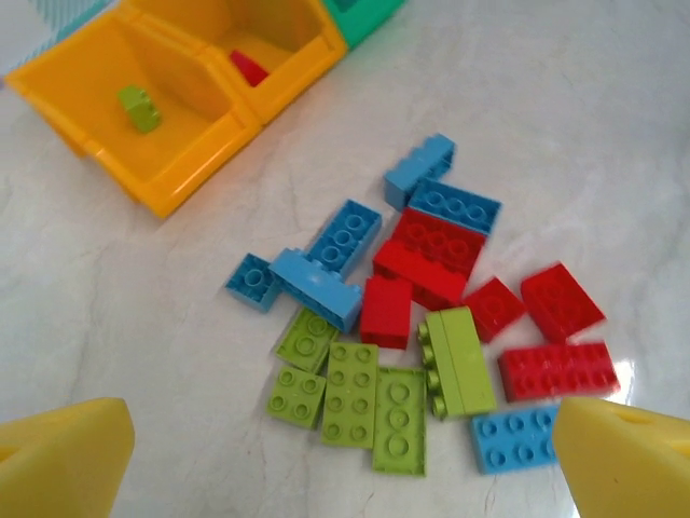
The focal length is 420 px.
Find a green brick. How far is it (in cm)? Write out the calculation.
Pixel: (401, 387)
Opposite edges: (399, 473), (400, 369)
Apparent size = sqrt((400 - 399)**2 + (473 - 369)**2) = 104 px
Physical size ~ 6.2 cm
Depth = focal length * physical size / apparent size = 420 * 6.2 / 104 = 25.0 cm
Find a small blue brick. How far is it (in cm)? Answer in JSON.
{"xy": [511, 441], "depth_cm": 24.3}
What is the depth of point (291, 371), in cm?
27.0
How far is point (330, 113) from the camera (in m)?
0.409
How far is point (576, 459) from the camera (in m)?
0.086
